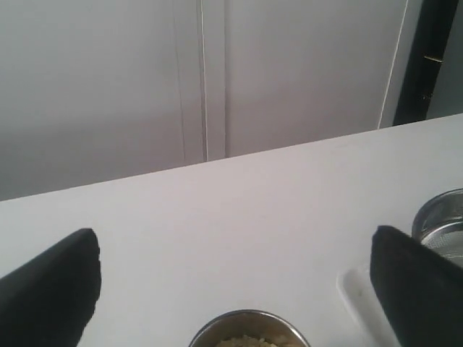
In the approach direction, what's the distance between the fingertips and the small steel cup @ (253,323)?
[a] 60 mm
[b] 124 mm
a

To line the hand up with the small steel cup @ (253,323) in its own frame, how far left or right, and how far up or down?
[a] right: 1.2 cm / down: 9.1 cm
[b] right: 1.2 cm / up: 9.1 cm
a

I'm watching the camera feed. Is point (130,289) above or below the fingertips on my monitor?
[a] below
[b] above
a

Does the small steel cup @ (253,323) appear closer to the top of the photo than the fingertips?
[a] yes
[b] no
b

